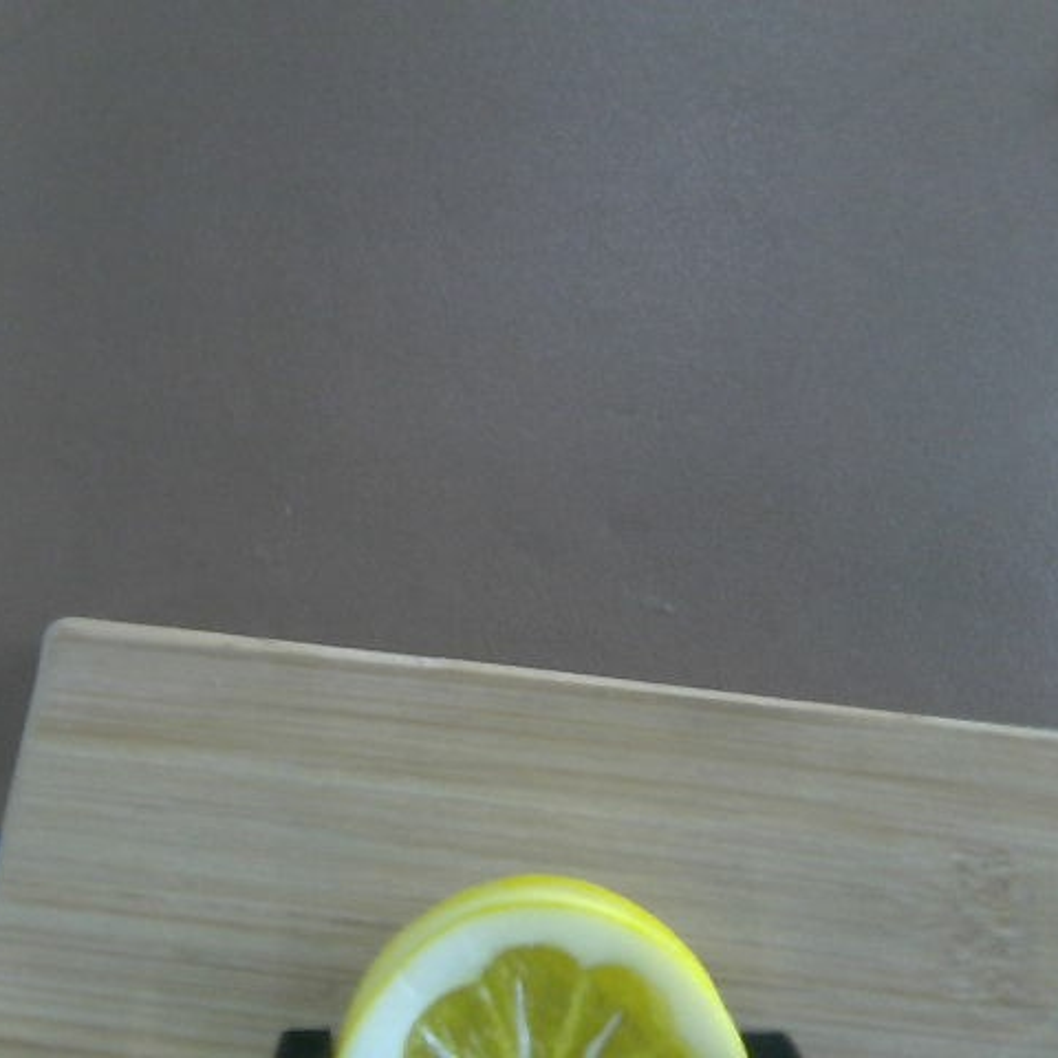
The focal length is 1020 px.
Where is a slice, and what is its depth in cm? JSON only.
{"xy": [525, 968], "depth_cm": 12.6}
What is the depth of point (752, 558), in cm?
19.2
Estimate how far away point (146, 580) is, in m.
0.19
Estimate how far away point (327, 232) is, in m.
0.21
